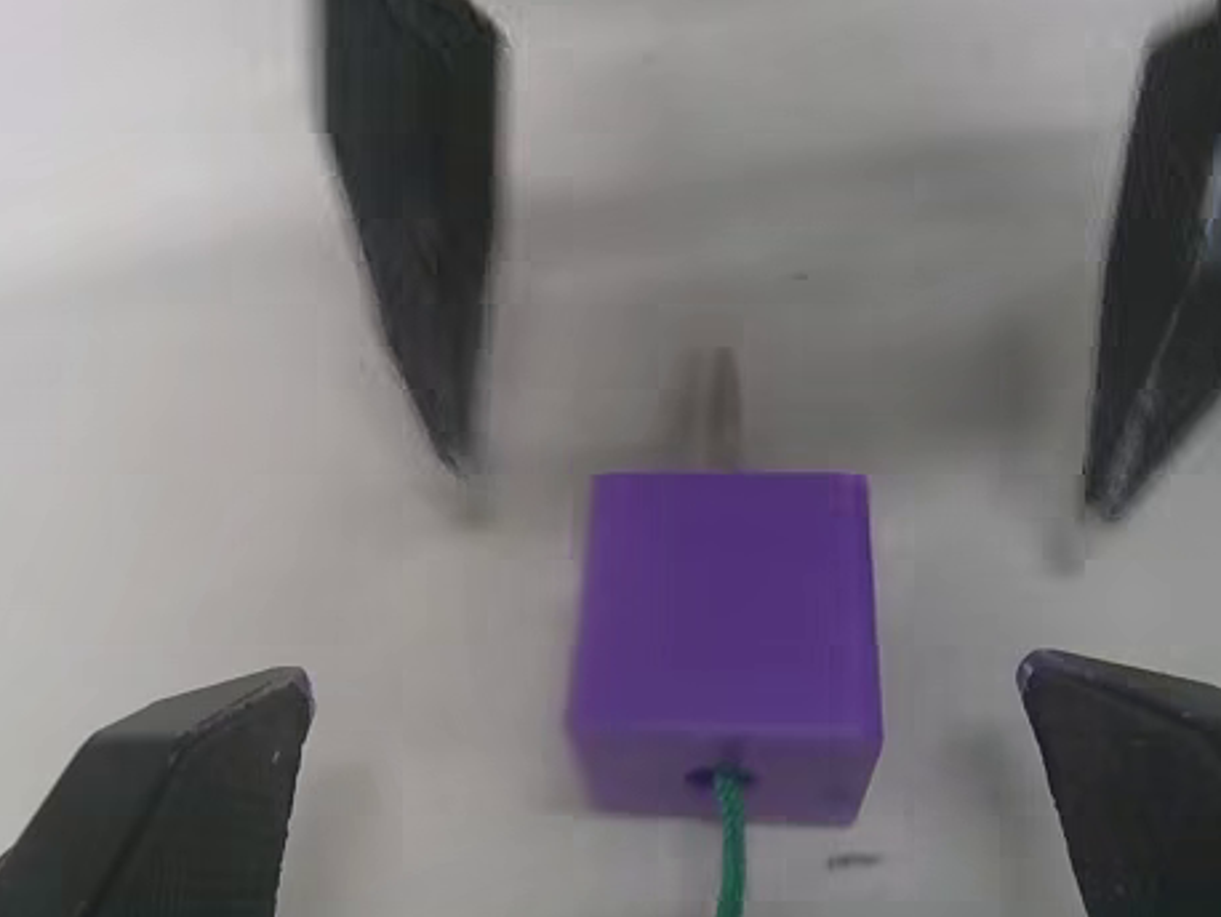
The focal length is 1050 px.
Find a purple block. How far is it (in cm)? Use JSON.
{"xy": [723, 654], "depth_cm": 9.7}
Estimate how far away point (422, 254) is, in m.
0.11
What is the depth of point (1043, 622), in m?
0.12
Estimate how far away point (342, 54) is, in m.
0.11
